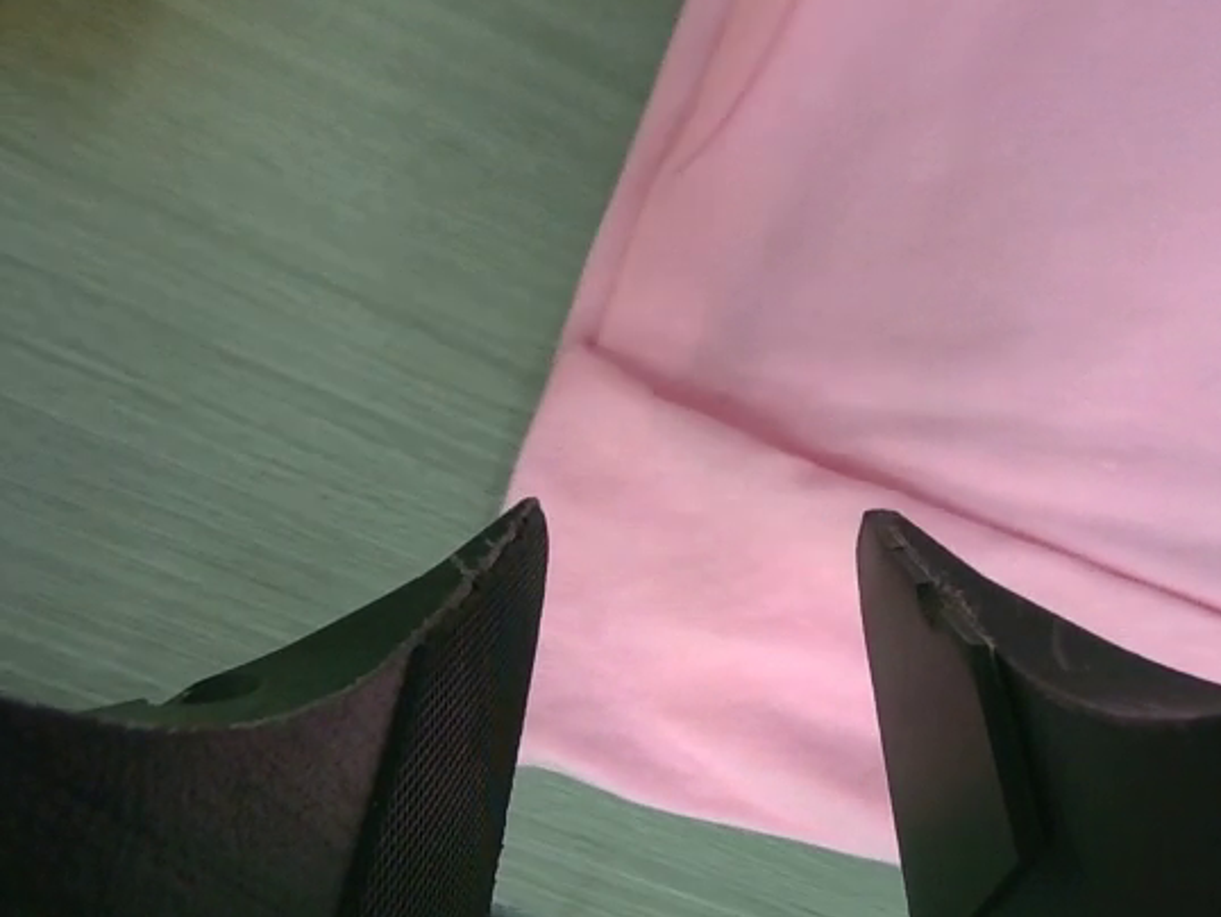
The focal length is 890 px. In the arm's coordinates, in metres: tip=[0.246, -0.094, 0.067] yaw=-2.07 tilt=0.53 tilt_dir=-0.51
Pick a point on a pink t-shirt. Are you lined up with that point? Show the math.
Pink t-shirt: pixel (1026, 230)
Where the gripper would land: (709, 420)
Gap right in the image ≈ 0.066 m
Gap up in the image ≈ 0.043 m
Image right, in the arm's axes = (cos(yaw), sin(yaw)) = (cos(-2.07), sin(-2.07)) = (-0.479, -0.878)
Image up, in the arm's axes = (-sin(yaw), cos(yaw)) = (0.878, -0.479)
Move = gap right · image right + gap up · image up = 0.066 · (-0.479, -0.878) + 0.043 · (0.878, -0.479) = (0.006, -0.079) m
New position = tip + move = (0.246, -0.094) + (0.006, -0.079) = (0.252, -0.173) m
Length of the move = √(0.006² + (-0.079)²) = 0.079 m
Lined up (within 0.02 m)? 0.079 ≥ 0.02, so no
